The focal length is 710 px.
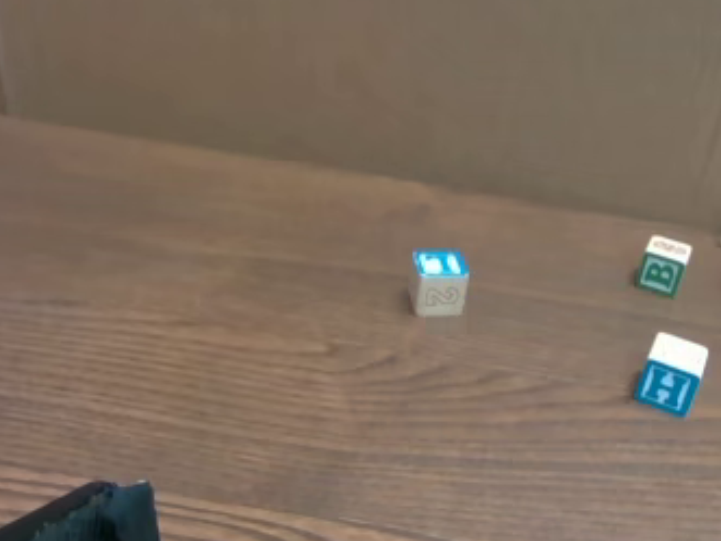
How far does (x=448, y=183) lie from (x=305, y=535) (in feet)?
1.30

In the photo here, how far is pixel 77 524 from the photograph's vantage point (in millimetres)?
88

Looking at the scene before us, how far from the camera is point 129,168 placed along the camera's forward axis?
0.61m

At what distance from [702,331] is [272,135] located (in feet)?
1.32

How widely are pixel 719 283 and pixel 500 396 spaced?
0.788 ft

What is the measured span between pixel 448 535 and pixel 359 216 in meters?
0.31

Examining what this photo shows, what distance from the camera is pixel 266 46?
610 mm

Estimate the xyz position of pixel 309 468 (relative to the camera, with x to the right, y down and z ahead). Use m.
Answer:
(-0.022, 0.089, 0.324)

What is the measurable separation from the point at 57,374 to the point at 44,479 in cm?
7.2

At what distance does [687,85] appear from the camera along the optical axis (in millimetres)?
533

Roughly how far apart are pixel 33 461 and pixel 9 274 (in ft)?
0.55

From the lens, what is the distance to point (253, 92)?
633 mm

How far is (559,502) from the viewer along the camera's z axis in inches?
12.12

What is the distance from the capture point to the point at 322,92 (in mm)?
617

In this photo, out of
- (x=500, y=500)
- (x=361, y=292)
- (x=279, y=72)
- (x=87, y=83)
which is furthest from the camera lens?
(x=87, y=83)

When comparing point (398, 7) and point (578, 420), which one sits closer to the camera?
point (578, 420)

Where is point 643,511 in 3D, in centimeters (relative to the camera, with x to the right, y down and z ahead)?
(12.9, 11.0, 30.4)

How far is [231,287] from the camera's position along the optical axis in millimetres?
458

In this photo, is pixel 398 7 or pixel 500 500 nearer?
pixel 500 500

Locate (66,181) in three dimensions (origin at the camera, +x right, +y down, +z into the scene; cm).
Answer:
(-21.9, -6.8, 58.0)

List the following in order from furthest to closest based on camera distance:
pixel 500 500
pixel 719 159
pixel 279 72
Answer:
pixel 279 72 → pixel 719 159 → pixel 500 500

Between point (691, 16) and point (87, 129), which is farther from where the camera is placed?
point (87, 129)

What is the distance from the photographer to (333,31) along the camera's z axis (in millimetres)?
588
